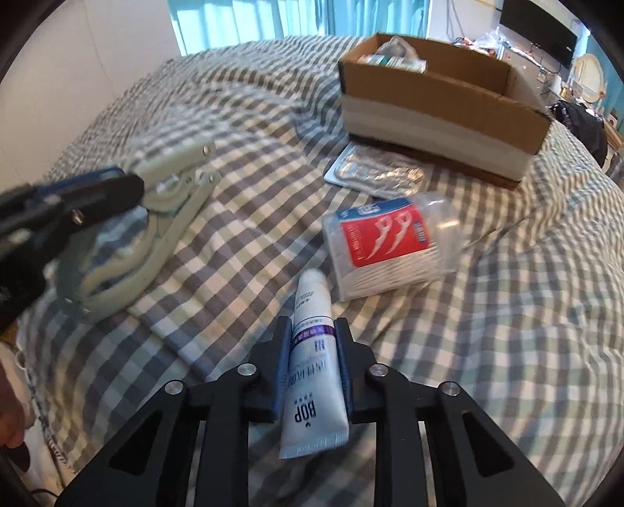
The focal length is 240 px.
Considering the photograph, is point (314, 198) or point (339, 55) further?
point (339, 55)

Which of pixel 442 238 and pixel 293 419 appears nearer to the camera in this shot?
pixel 293 419

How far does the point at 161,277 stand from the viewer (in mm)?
127

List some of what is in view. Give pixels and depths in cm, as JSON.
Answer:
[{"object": "open cardboard box", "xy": [441, 105], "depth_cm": 15.6}, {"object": "foil blister pack", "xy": [374, 172], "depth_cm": 21.6}, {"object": "white BOP tube", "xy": [312, 374], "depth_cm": 8.2}]

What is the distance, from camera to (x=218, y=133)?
18.3 centimetres

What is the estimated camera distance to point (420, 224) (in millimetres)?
132

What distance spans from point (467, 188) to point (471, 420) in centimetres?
22.2

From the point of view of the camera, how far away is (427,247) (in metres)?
0.131

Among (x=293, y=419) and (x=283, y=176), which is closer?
(x=293, y=419)

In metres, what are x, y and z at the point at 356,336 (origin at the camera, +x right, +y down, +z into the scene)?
(0.028, 0.046, 0.141)

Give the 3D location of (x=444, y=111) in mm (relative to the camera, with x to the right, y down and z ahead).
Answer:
(119, -134, 160)

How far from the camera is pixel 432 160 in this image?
217 millimetres

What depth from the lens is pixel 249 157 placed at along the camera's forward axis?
0.185 m

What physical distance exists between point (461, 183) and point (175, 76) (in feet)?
1.874

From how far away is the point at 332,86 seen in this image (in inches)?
11.13

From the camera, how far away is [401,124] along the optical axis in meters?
0.196

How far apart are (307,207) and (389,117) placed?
0.407ft

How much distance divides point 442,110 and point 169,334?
265mm
